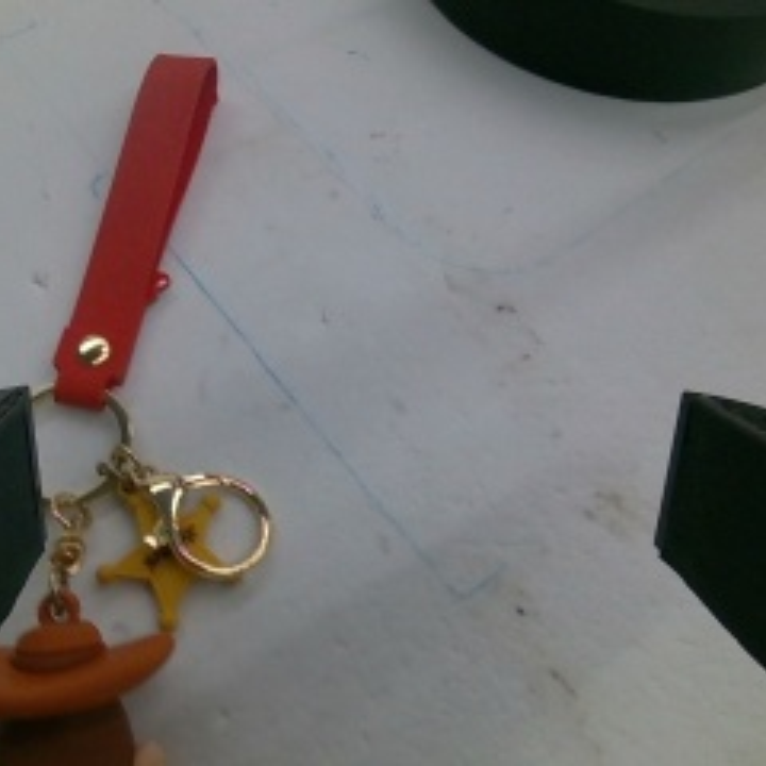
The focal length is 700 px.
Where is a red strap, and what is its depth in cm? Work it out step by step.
Pixel: (132, 225)
Endpoints: (104, 220), (168, 240)
Apparent size = √((168 - 104)² + (240 - 220)²) = 67 px
Physical size ≈ 1.7 cm
Distance = focal length · physical size / apparent size = 700 · 1.7 / 67 = 17.8 cm
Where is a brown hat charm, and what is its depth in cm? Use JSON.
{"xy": [59, 662], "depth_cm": 13.2}
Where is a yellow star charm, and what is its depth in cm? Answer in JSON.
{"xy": [161, 560], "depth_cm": 15.0}
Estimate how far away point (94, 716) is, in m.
0.133
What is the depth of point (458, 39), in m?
0.226
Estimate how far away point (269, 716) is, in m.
0.140
